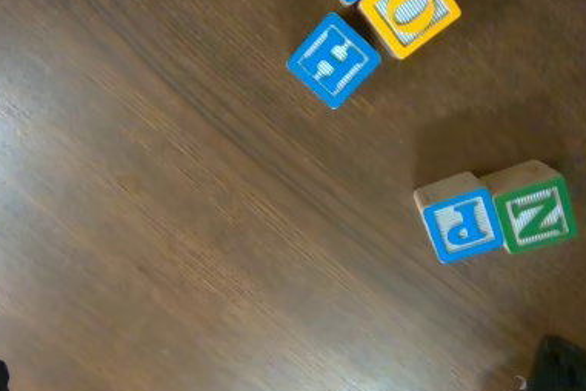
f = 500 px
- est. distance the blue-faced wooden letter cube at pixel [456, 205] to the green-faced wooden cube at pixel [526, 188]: 30mm
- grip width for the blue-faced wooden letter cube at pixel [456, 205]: 30mm
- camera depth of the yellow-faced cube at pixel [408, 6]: 205mm
